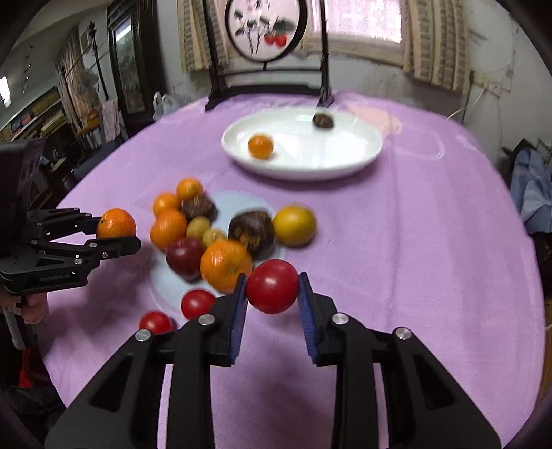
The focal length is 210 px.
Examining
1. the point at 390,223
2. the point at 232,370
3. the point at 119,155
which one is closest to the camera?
the point at 232,370

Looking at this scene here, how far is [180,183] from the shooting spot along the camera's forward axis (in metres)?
0.244

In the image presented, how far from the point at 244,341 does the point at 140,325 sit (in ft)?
0.278

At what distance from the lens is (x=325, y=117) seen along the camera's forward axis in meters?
0.358

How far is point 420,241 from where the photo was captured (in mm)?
184

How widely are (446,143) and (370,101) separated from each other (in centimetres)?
25.6

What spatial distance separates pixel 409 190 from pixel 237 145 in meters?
0.267

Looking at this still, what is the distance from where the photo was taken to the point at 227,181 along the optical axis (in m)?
0.280

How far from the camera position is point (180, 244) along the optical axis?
0.172 m

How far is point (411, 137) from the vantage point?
0.322 m

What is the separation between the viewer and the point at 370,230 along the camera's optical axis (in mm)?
204

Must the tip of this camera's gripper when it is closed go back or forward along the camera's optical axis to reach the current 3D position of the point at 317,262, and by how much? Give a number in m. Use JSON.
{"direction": "forward", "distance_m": 0.057}

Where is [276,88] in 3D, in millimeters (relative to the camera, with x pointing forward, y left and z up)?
(497, -8, 377)

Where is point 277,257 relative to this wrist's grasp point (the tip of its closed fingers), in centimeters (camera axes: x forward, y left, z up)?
(6.5, -0.3, 0.7)

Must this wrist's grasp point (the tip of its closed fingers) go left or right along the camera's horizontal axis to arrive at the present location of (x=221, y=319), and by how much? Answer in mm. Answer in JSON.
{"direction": "left", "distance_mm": 22}

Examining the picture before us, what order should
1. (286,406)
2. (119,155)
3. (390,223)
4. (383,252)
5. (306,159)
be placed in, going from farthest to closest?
(119,155) > (306,159) > (390,223) > (383,252) > (286,406)

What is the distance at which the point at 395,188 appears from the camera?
24.1cm

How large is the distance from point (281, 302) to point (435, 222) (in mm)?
212

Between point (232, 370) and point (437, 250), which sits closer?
point (232, 370)

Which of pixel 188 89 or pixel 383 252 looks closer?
pixel 383 252

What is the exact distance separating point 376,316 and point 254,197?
18.7cm

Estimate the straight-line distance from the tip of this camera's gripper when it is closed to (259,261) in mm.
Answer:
66

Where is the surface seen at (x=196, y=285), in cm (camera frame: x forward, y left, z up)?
(17.9, 7.0, -5.4)

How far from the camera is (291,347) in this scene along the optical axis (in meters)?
0.138

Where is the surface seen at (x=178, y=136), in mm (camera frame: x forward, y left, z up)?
(416, 214, 202)

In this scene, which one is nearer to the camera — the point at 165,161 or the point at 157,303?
the point at 157,303

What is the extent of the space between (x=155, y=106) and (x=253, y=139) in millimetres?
1199
